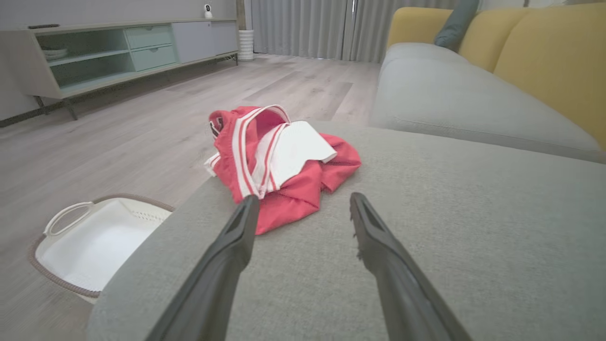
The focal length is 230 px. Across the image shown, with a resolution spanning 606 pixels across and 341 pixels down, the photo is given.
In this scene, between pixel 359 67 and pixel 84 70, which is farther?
pixel 359 67

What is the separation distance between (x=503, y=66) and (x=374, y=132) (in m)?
1.330

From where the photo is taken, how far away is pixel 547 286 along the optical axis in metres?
0.182

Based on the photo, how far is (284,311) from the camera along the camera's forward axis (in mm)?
180

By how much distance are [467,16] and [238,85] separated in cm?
202.9

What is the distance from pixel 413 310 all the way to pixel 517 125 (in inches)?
28.93

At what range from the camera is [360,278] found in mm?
197

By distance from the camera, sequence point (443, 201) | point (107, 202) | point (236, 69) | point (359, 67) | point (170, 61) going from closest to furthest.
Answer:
1. point (443, 201)
2. point (107, 202)
3. point (170, 61)
4. point (236, 69)
5. point (359, 67)

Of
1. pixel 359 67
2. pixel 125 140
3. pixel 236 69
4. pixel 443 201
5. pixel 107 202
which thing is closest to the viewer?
pixel 443 201

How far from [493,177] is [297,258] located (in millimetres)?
287

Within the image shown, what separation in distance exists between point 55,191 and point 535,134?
157.1 cm

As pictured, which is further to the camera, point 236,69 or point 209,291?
point 236,69

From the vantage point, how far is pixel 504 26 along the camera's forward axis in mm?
1264

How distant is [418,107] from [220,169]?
1.855ft

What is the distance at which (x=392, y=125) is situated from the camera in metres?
0.634

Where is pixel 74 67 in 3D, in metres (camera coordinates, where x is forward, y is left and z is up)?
(1.479, 1.551, 0.767)

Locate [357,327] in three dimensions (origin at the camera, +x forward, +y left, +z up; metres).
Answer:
(0.169, -0.040, -0.109)

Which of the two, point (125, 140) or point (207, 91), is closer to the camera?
point (125, 140)

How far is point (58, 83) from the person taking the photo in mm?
1405

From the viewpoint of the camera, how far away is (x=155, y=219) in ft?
1.976

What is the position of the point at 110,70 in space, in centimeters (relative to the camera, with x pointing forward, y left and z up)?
(169.2, 147.0, 84.2)

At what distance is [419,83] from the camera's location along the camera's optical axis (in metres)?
0.813

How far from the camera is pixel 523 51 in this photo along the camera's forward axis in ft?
3.389
